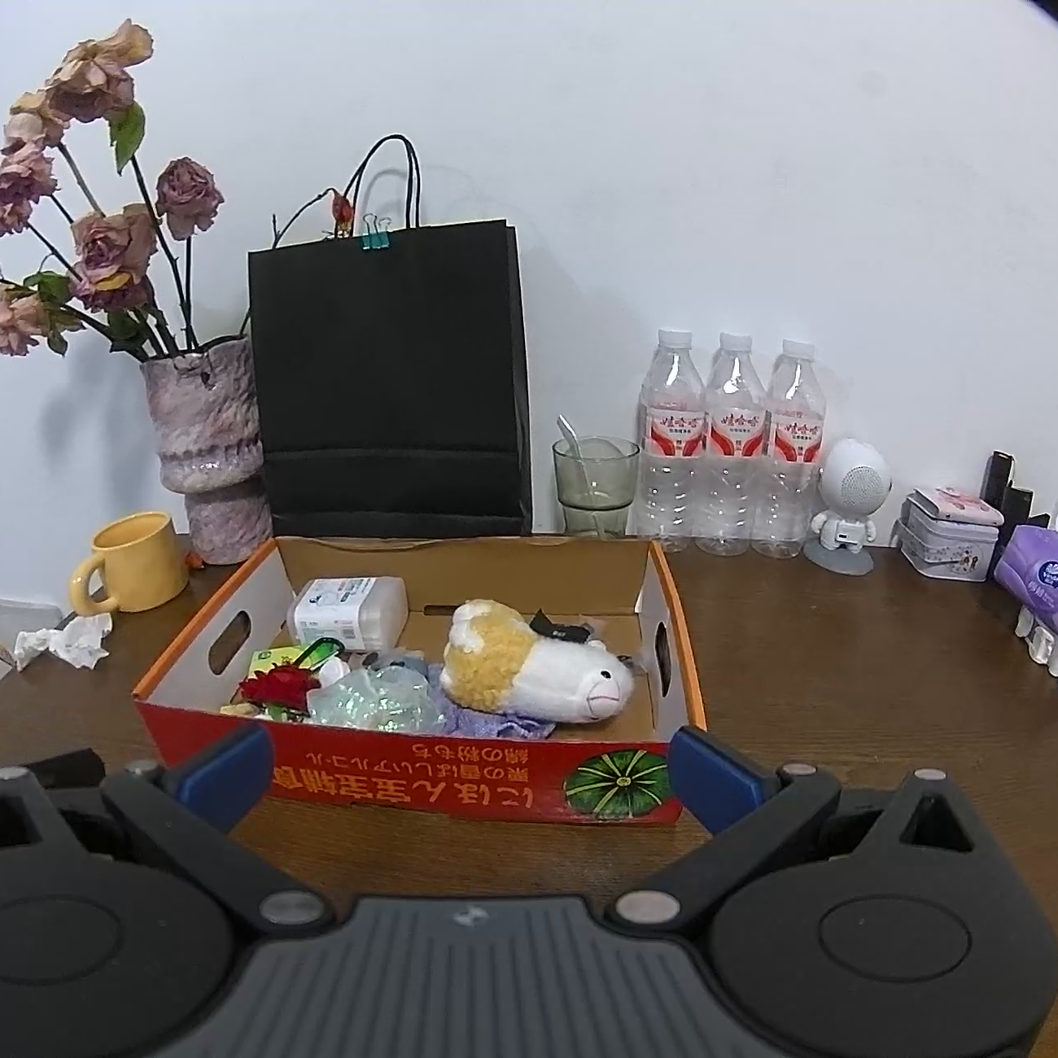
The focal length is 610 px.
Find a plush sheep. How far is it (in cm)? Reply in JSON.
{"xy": [537, 672], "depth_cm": 35.9}
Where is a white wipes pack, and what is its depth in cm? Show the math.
Location: (350, 611)
Endpoints: (291, 615), (407, 615)
Span in pixels = 407 − 291 = 116 px
True span ≈ 9.4 cm
Distance = focal length × true span / span in pixels = 610 × 9.4 / 116 = 49.4 cm
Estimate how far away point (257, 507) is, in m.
0.636
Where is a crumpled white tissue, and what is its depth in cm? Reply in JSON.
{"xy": [69, 640], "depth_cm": 49.1}
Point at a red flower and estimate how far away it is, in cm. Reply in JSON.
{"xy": [281, 688], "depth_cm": 37.1}
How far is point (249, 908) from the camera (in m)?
0.054
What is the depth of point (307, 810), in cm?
33.8
